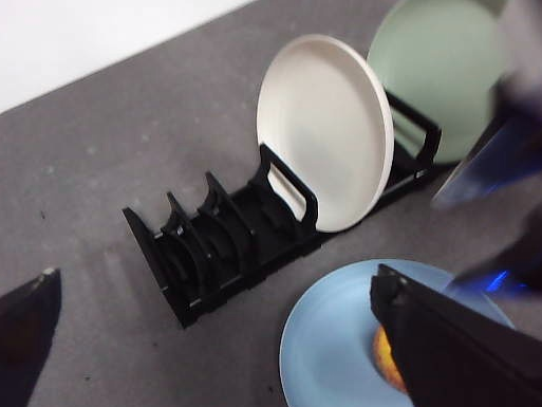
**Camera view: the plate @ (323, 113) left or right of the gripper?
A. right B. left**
A

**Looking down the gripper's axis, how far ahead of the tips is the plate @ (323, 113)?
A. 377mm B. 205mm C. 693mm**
A

